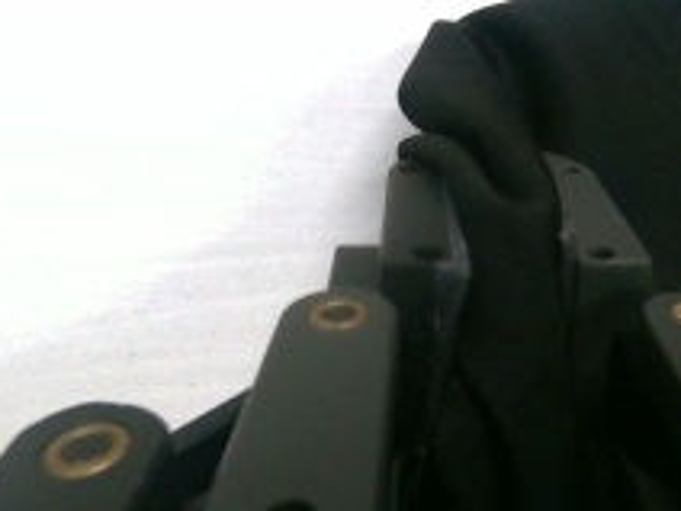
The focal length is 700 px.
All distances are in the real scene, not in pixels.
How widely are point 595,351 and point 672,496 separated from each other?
0.020 m

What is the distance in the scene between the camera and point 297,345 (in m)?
0.075

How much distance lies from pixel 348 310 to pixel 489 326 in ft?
0.060

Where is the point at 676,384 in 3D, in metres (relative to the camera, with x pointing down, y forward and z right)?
(0.013, 0.065, 0.033)

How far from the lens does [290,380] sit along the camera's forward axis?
0.070m

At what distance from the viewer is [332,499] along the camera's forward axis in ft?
0.182

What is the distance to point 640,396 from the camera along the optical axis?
0.238 ft

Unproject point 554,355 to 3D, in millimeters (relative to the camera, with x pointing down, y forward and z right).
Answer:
(12, 82, 26)

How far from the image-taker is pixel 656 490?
69 millimetres

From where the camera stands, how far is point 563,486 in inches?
3.05

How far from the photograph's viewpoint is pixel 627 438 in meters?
0.075

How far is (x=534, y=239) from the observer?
8.9 cm

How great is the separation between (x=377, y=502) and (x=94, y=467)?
0.025 m

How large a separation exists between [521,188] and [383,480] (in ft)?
0.172

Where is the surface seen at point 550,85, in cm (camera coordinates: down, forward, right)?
(-3.2, 12.8, 4.0)

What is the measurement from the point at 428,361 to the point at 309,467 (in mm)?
29

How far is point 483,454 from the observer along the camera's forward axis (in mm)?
81
